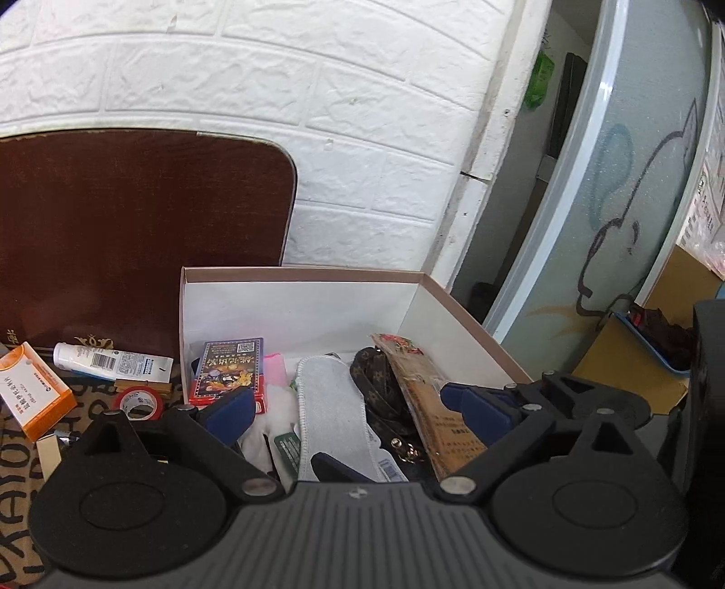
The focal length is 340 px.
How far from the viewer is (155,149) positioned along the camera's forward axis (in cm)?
20.4

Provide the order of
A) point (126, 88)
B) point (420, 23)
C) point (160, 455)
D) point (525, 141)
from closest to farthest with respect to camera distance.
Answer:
point (160, 455) < point (126, 88) < point (420, 23) < point (525, 141)

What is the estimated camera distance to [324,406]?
0.803 feet

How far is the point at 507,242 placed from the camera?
1.753 meters

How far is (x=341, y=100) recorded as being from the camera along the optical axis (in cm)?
27.8

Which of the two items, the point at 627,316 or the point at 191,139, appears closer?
the point at 191,139

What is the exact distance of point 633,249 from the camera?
64.4cm

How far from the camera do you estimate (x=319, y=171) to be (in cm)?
31.5

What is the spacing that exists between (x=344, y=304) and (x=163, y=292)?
0.597ft

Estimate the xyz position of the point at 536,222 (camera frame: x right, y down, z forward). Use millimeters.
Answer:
(274, -129, 450)

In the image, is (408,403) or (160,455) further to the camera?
(408,403)

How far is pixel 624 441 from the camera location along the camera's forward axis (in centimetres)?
6.3

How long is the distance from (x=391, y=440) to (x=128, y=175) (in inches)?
11.56

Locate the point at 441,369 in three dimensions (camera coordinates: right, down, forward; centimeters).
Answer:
(9.1, 6.7, 35.4)

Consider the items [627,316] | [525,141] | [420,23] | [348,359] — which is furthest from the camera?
[525,141]

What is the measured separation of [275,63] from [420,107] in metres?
0.157

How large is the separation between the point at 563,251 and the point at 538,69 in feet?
4.386

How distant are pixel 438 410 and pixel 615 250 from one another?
65.3cm

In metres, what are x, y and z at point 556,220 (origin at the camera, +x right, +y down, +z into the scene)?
(0.299, -0.130, 0.431)

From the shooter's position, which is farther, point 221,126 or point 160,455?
point 221,126

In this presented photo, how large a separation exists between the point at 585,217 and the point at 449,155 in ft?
1.045

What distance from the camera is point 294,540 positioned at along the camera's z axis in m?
0.043

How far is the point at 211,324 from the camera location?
0.291 meters
